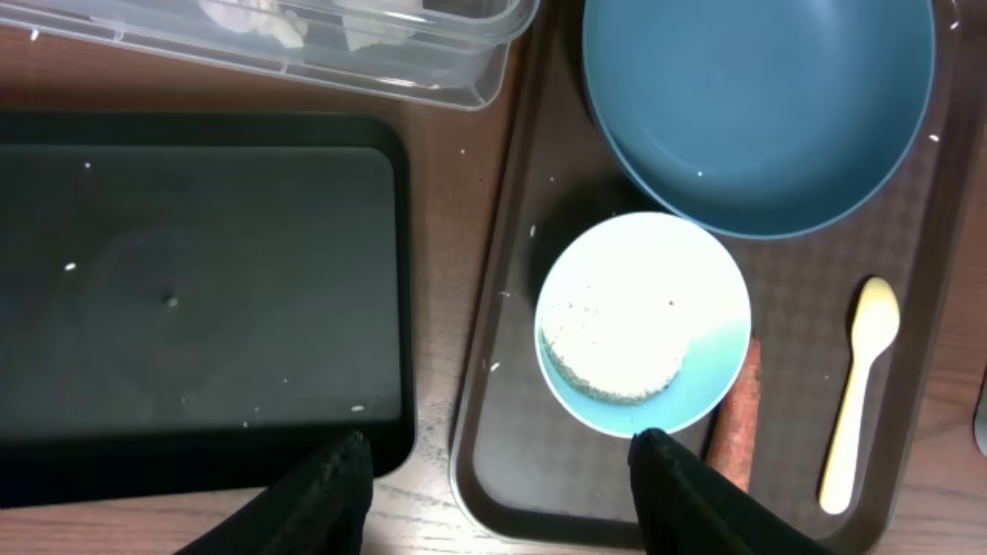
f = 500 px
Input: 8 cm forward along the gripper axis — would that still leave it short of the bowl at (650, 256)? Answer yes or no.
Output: Yes
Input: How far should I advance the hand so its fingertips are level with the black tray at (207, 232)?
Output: 18.6 cm
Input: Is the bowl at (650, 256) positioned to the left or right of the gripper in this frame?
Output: Right
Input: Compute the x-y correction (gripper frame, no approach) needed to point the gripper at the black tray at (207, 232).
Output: 15.9 cm to the left, then 2.5 cm down
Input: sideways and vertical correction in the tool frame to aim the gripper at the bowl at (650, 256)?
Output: 9.0 cm to the right, then 4.5 cm down
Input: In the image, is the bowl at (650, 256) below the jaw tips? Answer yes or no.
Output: No
